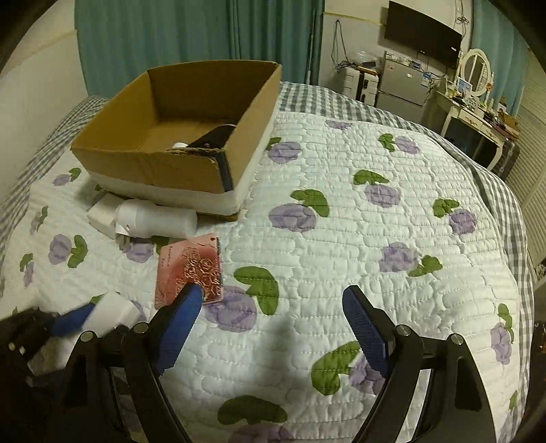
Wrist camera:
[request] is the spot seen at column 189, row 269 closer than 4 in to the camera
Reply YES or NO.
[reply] NO.
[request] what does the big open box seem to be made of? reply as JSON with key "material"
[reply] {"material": "cardboard"}
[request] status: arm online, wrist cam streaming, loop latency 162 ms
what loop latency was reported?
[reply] 162 ms
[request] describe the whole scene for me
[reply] An open brown box sits on a bed with a white cover patterned with purple flowers and green leaves, with a white cylindrical item and a small reddish-brown square item near it. Dark gripper fingers come in from the bottom right, and another dark gripper at the lower left is by a white object. Behind the bed are green curtains, a wall-mounted screen, and a small table with an oval mirror.
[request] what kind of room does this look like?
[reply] It looks like a bedroom, with the camera looking across a bed.
